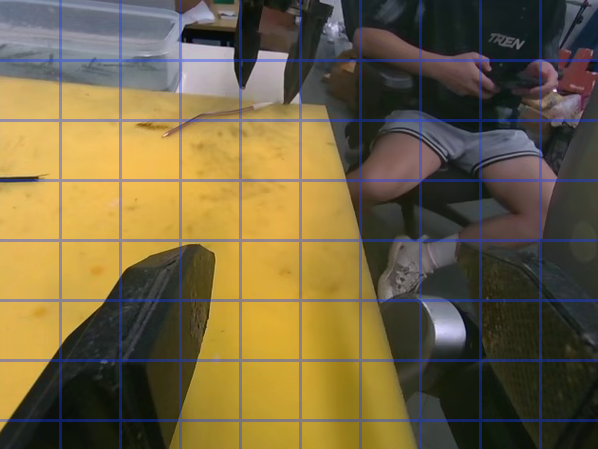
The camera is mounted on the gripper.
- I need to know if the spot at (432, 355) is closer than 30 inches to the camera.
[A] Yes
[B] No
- A
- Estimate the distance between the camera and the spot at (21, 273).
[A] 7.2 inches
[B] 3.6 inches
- A
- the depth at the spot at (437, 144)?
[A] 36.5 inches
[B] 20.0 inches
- A
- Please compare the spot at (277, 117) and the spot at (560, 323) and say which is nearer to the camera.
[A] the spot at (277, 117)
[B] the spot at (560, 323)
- B
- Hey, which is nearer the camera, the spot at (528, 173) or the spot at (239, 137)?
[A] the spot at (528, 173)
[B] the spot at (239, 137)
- B
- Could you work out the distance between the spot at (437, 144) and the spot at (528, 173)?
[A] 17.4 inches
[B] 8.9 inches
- B
